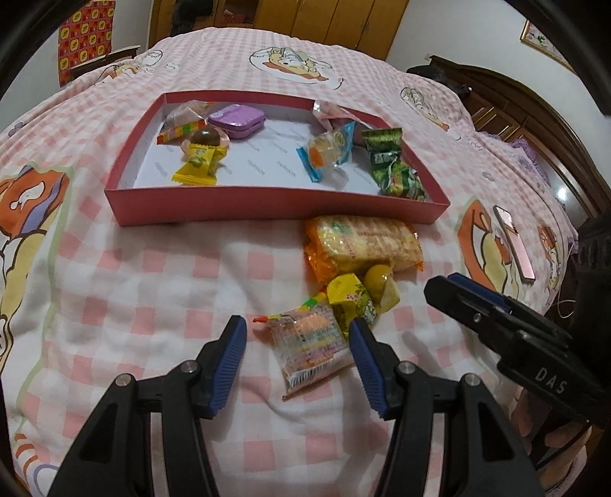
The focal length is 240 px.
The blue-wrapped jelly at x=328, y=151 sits 183 mm from the camera.
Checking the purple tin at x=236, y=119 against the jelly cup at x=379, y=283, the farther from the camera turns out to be the purple tin.
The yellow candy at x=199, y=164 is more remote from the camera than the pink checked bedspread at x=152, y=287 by 27 mm.
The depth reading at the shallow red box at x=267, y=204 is 137 mm.
